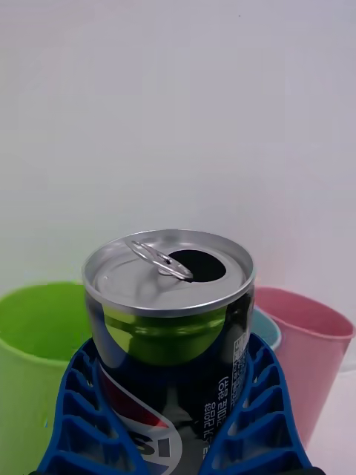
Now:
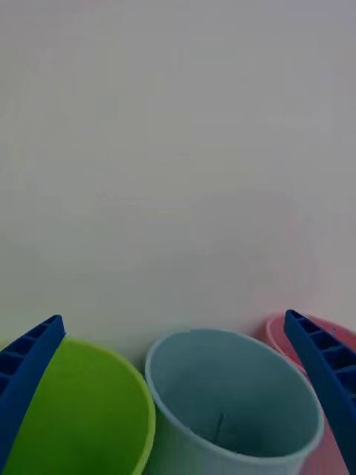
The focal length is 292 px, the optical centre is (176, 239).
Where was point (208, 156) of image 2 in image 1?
[201, 152]
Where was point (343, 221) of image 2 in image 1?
[310, 210]
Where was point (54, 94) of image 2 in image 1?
[96, 106]
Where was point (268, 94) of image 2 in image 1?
[246, 109]
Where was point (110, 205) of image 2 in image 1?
[130, 185]
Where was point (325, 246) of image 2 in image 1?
[296, 229]
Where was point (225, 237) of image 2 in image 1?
[214, 215]
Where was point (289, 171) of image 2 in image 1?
[264, 167]
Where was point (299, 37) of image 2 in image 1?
[268, 70]
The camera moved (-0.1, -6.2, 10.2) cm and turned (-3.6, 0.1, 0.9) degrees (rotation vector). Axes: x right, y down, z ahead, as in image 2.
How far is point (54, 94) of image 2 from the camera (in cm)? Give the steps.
Same point in image 1: (96, 106)
Lens distortion: small
With the camera's turn undone = (96, 106) rotated by (3.6, -0.1, -0.9) degrees = (91, 84)
Disparity in x = 91 - 54 = 37 px
Pixels from centre = 91 - 176 = -85 px
Depth = (focal length * move right - pixels from centre * move ahead) / disparity = (292 * (-0.1) - (-85) * 10.2) / 37 = (-29.2 - (-867)) / 37 = 837.8 / 37 = 22.6 cm
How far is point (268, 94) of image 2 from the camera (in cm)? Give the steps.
Same point in image 1: (246, 109)
Lens distortion: small
With the camera's turn undone = (246, 109) rotated by (3.6, -0.1, -0.9) degrees = (245, 85)
Disparity in x = 245 - 268 = -23 px
Pixels from centre = 245 - 176 = 69 px
Depth = (focal length * move right - pixels from centre * move ahead) / disparity = (292 * (-0.1) - 69 * 10.2) / (-23) = (-29.2 - 703.8) / (-23) = -733 / (-23) = 31.9 cm
